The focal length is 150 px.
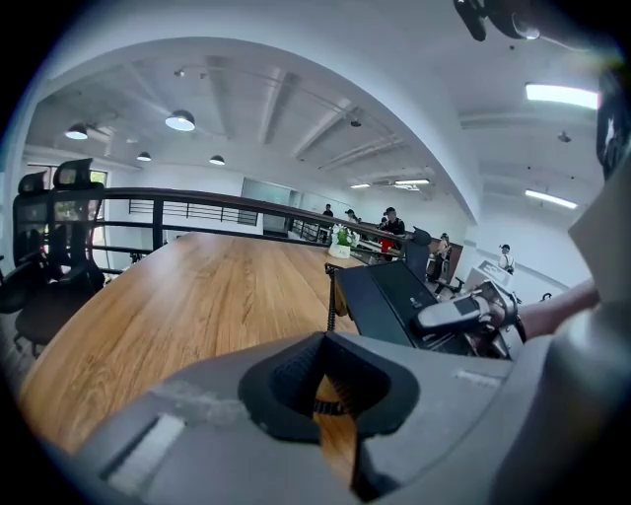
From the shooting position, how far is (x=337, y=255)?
84.8 centimetres

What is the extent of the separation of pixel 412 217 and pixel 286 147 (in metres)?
5.50

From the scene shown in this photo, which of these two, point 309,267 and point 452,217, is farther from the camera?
point 452,217

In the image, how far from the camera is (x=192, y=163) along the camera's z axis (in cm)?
399.5

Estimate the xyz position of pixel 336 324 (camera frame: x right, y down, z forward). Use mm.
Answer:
(36, 143, 299)

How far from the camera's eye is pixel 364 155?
4.12m

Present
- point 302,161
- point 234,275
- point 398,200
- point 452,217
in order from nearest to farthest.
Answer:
point 234,275 < point 452,217 < point 398,200 < point 302,161

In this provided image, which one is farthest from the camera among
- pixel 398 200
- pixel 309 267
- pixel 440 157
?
pixel 398 200

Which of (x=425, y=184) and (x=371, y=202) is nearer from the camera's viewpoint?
(x=425, y=184)

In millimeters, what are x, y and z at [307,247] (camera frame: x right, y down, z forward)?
(-79, -62, 934)

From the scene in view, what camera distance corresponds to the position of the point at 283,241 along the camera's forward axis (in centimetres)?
93.5

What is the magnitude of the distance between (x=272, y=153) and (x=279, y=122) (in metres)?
1.82

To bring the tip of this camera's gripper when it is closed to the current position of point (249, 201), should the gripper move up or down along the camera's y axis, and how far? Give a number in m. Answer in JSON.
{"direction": "up", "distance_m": 0.389}

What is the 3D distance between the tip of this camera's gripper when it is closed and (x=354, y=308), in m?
0.08

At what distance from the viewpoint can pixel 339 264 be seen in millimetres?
741

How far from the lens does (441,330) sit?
0.12 metres

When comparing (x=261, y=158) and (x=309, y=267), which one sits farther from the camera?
(x=261, y=158)

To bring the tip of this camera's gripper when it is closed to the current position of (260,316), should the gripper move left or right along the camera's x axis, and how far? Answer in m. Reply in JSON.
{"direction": "left", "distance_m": 0.122}

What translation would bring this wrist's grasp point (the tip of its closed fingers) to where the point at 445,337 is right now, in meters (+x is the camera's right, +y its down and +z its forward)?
(0.133, 0.037, 0.014)

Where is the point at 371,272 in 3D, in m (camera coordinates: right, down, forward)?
(0.082, 0.025, 0.227)

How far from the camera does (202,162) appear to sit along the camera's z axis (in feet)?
13.62

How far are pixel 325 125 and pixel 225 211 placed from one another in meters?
4.53

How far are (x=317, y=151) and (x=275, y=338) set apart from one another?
6.18m

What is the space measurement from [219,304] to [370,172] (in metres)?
6.42

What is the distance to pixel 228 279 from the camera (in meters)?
0.35

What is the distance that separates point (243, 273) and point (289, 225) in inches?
227.22

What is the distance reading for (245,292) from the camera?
1.061 ft
